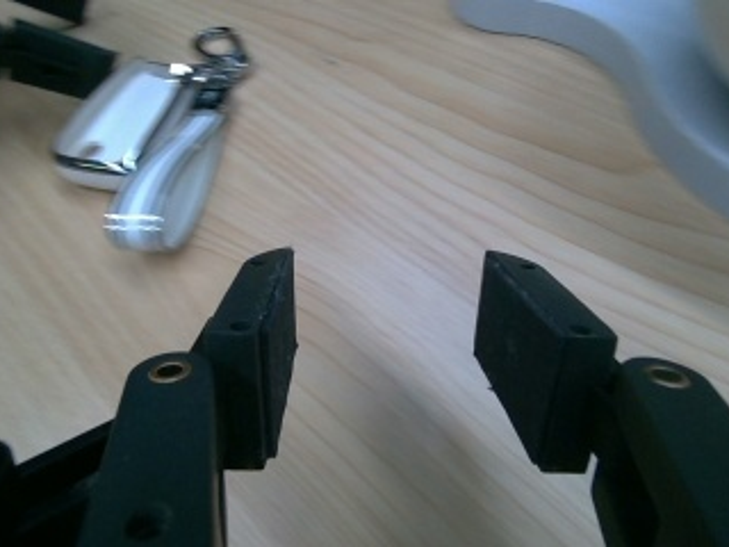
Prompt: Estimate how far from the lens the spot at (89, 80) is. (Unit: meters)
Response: 0.21 meters.

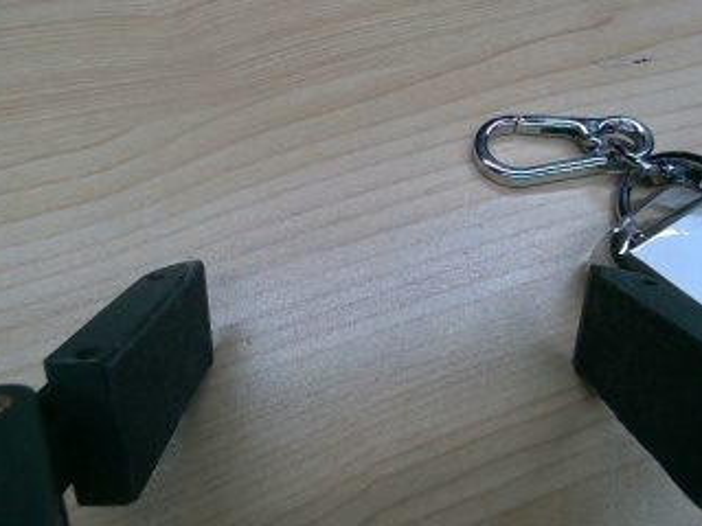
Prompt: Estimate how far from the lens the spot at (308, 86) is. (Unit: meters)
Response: 0.14 meters.

